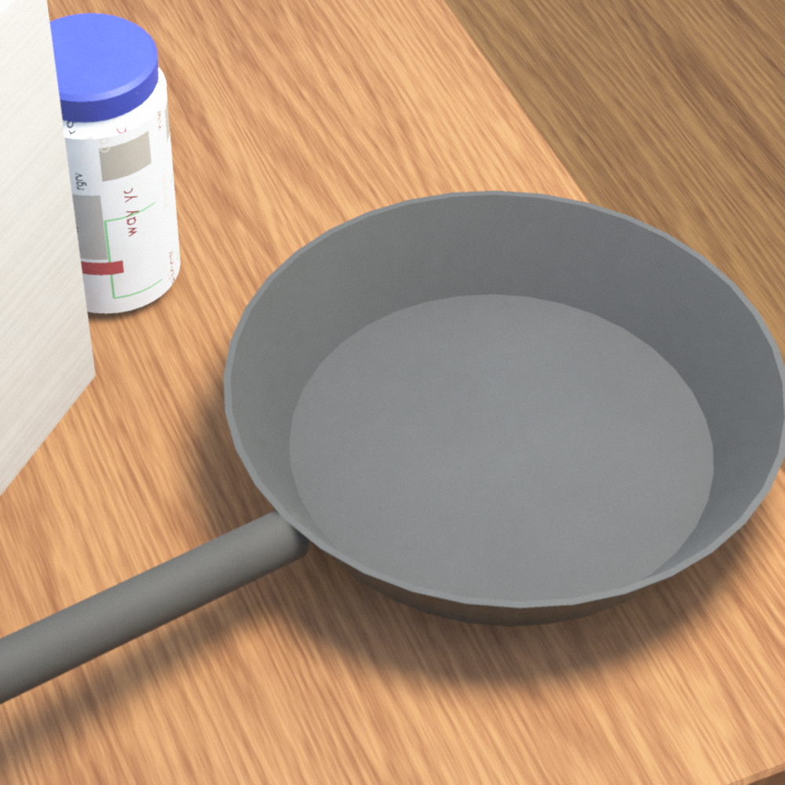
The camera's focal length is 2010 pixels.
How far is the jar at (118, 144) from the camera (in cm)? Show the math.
Physical span ≈ 13.6 cm
Edge pixels: (102, 14), (140, 306)
Span in the image = √((140 − 102)² + (306 − 14)²) = 294 px
Distance from the camera = focal length × physical span ÷ span in the image = 2010 × 13.6 ÷ 294 = 93.0 cm
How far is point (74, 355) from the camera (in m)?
0.884
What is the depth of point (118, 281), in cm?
91.6
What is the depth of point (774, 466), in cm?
82.2
